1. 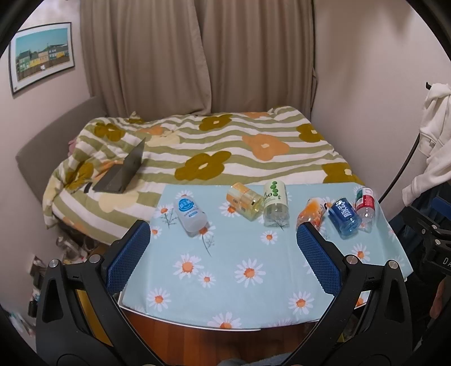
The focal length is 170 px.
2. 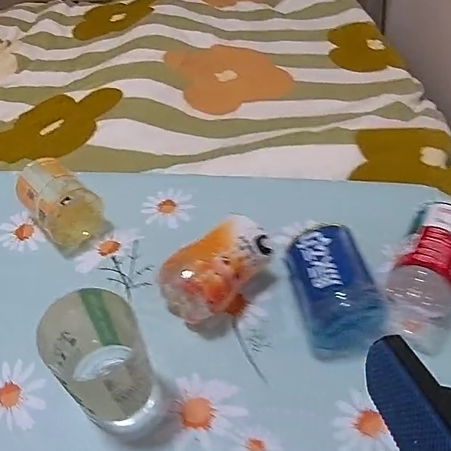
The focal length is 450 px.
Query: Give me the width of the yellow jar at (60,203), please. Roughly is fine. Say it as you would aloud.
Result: Sixty millimetres
